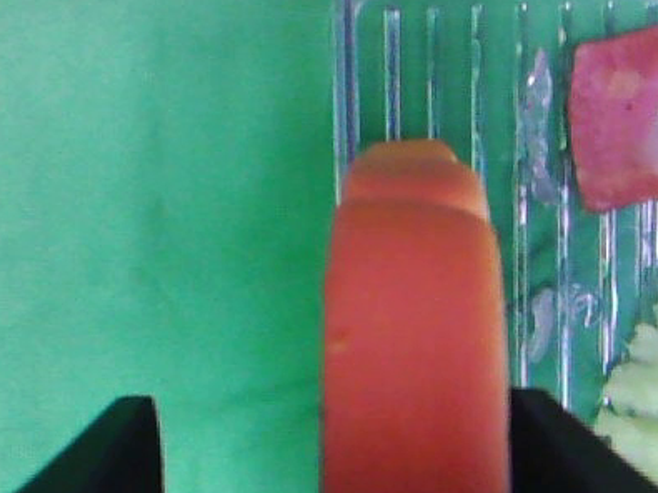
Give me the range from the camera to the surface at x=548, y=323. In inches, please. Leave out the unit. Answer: 8.5
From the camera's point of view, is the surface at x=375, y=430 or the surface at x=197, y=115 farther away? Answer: surface at x=197, y=115
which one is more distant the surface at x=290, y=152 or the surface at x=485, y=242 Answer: surface at x=290, y=152
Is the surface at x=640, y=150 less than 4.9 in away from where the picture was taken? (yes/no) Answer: no
